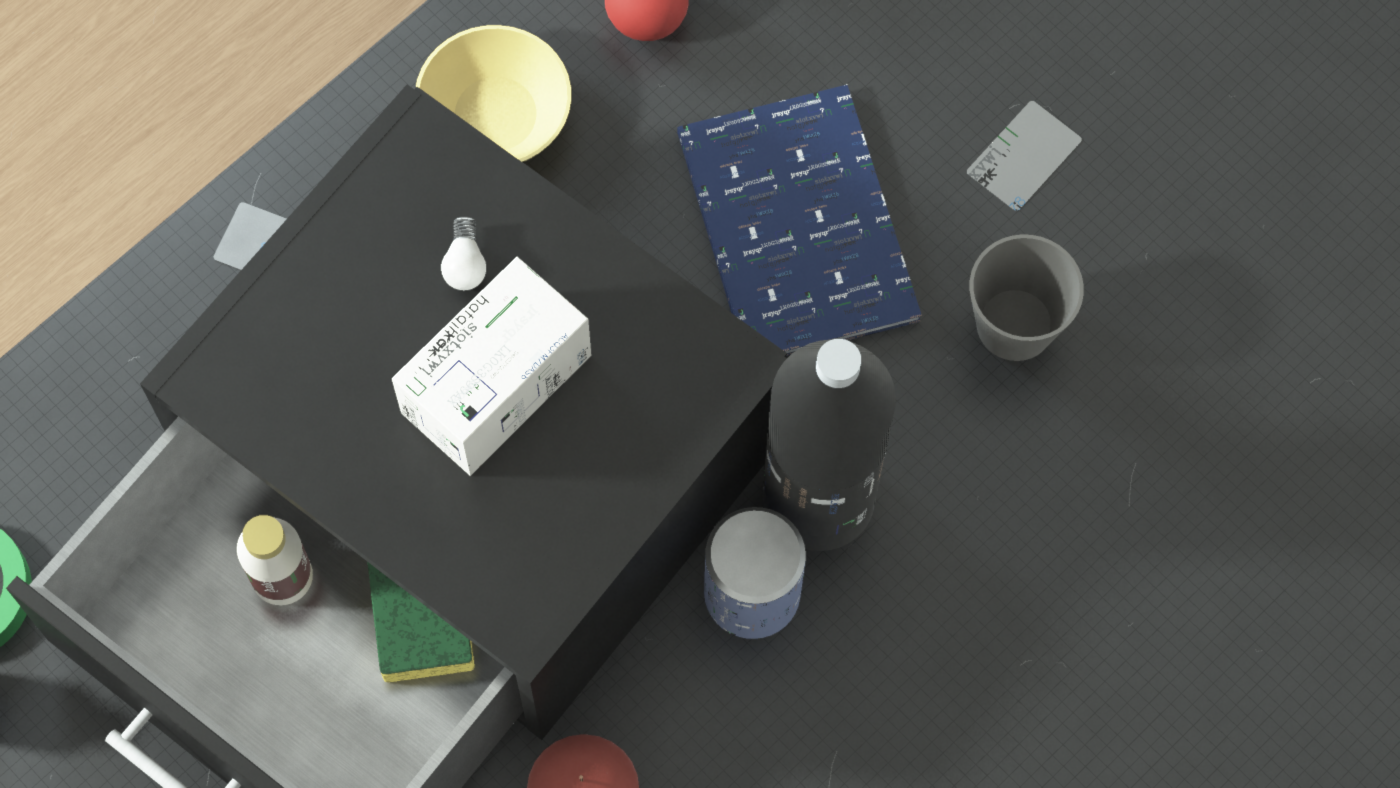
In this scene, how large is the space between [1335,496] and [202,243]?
92.1 cm

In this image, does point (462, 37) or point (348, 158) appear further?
point (462, 37)

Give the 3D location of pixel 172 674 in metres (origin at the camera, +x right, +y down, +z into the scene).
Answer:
(-0.400, 0.212, 2.202)

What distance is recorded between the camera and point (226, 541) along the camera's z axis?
2237mm

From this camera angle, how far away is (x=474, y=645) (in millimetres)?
2211

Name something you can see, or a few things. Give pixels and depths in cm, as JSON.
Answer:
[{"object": "bottle", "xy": [828, 440], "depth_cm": 202.5}, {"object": "bulb", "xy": [464, 257], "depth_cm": 210.6}]

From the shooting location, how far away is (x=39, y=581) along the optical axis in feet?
6.90

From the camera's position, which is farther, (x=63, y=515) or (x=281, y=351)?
(x=63, y=515)

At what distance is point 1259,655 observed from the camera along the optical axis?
87.76 inches

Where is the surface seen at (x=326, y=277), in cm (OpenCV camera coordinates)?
(-27.4, -8.6, 213.5)

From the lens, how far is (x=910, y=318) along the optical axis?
2.31 m

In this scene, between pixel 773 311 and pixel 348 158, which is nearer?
pixel 348 158

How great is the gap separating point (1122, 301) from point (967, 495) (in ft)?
0.68

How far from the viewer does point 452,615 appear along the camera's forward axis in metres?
2.05

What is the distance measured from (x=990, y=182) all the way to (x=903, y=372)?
0.18 m

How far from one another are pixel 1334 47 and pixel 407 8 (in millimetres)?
1265

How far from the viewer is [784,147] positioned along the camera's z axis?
7.725 ft

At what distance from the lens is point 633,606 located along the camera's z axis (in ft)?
7.16
